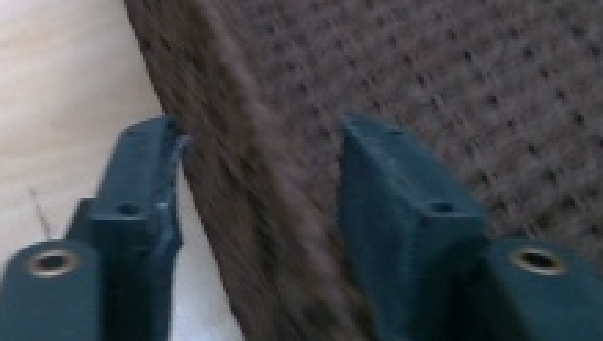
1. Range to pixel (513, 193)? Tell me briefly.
9.2 in, roughly.
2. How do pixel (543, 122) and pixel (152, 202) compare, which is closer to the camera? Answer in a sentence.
Pixel (152, 202) is the nearer one.
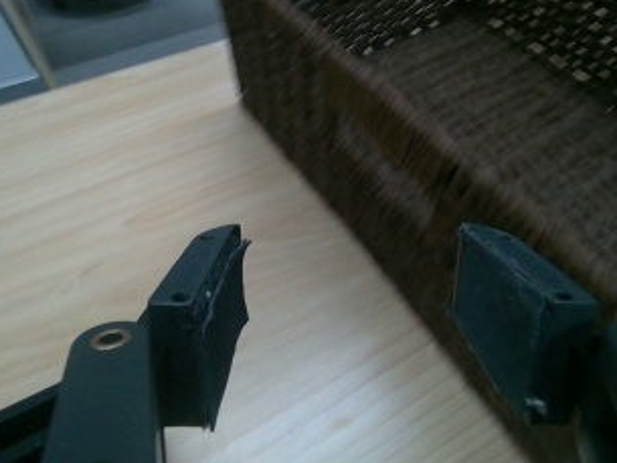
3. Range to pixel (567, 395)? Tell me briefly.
2.8 in, roughly.
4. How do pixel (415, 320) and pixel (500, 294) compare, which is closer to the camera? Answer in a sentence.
Pixel (500, 294) is the nearer one.
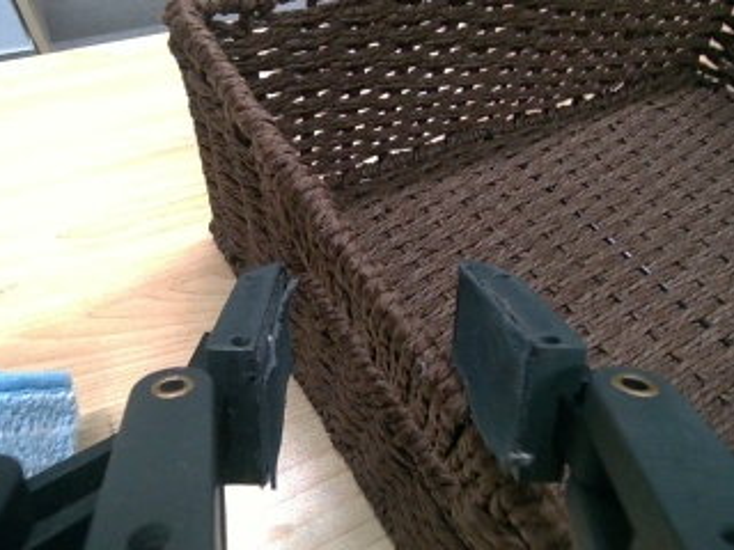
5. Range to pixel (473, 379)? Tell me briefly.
3.6 in, roughly.
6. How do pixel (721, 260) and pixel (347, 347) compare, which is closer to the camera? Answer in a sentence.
Pixel (347, 347) is the nearer one.
